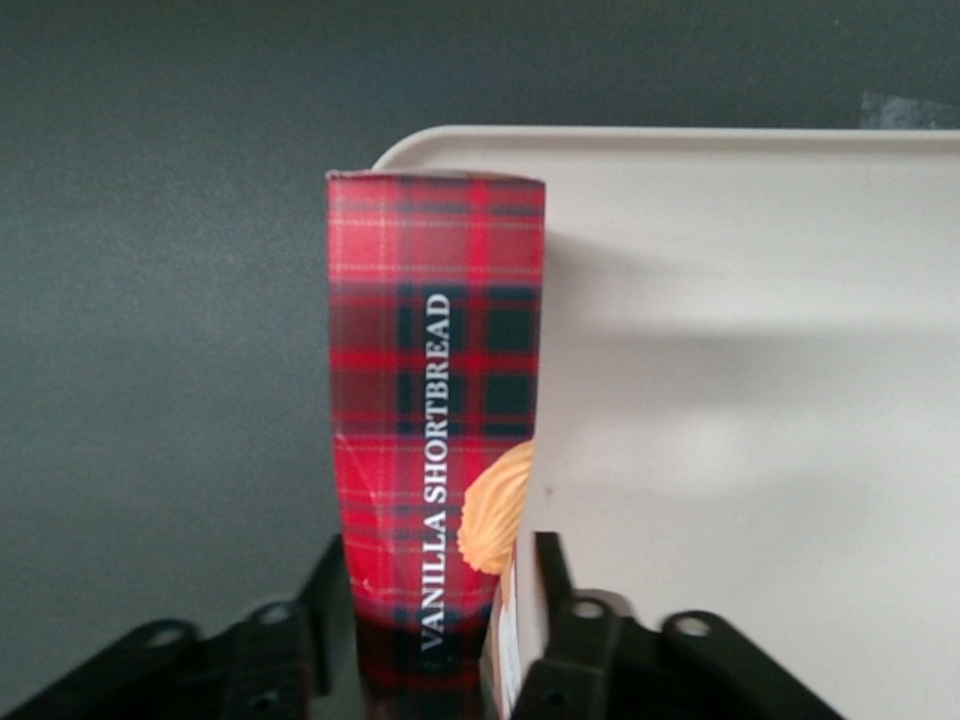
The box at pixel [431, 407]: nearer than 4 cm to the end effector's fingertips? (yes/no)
no
